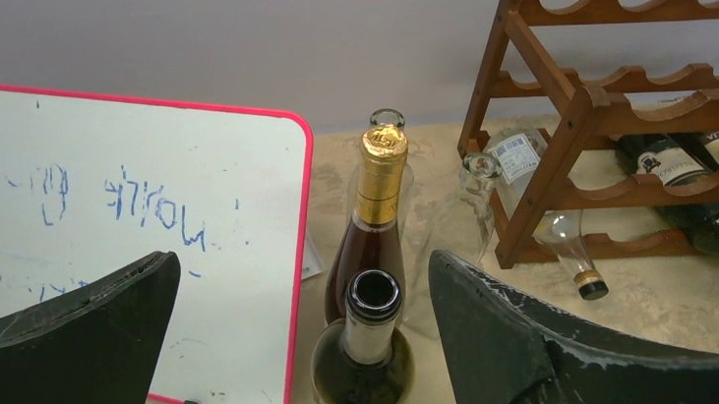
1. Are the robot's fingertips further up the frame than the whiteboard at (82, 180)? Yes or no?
No.
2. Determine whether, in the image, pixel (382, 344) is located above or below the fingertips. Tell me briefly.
Pixel (382, 344) appears below the fingertips in the image.
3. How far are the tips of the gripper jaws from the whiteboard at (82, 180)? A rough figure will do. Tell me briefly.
It measures 35 cm.
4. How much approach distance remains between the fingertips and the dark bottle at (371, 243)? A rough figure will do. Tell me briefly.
9 cm more.
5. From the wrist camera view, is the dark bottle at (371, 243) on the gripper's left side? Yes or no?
No.
